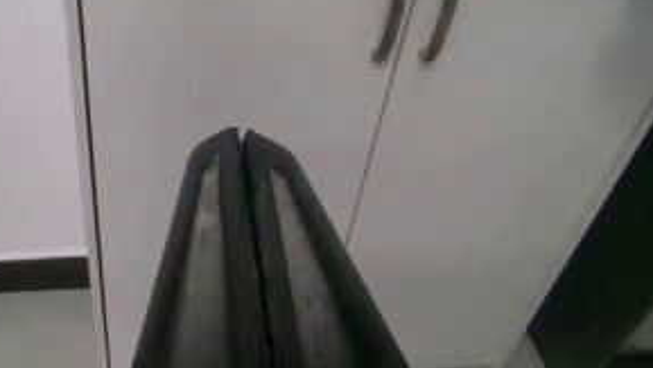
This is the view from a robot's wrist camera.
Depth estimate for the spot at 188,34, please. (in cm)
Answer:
Approximately 49.1 cm.
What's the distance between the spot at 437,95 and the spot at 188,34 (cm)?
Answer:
Approximately 20.6 cm.
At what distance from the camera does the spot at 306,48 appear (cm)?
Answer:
Approximately 52.8 cm.
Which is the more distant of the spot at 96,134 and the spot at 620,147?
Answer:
The spot at 620,147.
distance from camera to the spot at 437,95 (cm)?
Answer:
Approximately 59.7 cm.
